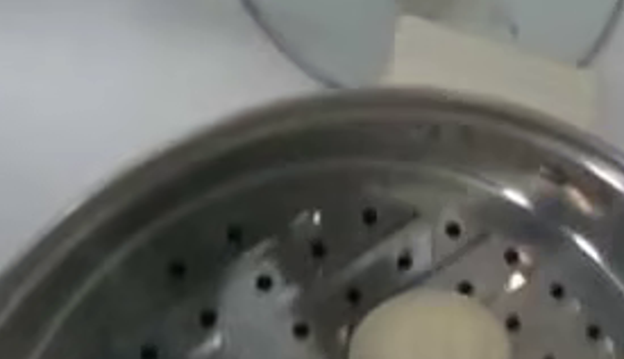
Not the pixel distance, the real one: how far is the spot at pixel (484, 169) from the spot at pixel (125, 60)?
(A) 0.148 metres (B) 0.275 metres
(B)

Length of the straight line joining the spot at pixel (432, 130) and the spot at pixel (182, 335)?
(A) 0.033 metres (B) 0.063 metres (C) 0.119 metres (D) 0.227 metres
(C)

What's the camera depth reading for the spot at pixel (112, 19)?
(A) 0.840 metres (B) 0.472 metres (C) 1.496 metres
(B)

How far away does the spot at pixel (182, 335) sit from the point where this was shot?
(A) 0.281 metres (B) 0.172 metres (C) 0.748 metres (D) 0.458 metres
(A)

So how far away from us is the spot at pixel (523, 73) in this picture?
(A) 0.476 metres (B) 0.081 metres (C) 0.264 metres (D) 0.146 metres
(C)

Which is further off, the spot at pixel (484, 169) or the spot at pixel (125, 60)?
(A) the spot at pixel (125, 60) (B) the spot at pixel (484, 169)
(A)

